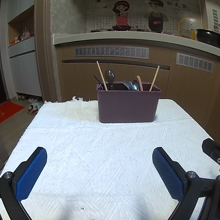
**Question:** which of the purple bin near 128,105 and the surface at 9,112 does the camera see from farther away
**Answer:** The surface at 9,112

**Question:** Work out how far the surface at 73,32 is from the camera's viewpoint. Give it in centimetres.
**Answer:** 114.7 centimetres

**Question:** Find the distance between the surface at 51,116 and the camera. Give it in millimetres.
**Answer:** 409 millimetres

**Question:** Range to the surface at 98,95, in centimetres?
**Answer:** 34.5 centimetres

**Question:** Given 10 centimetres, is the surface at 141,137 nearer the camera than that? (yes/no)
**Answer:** No

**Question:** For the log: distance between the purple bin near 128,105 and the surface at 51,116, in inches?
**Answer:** 10.4 inches

